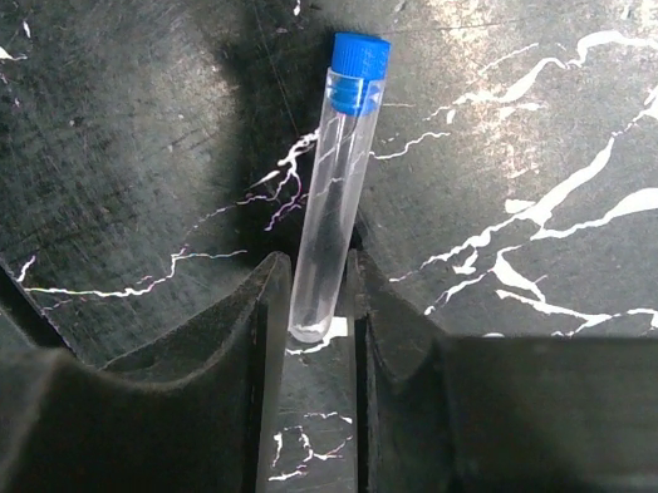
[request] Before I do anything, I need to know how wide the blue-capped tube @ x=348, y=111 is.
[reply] 1.3 centimeters
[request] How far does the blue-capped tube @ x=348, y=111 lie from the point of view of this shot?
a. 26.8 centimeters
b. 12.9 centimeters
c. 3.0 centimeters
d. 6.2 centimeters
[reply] b
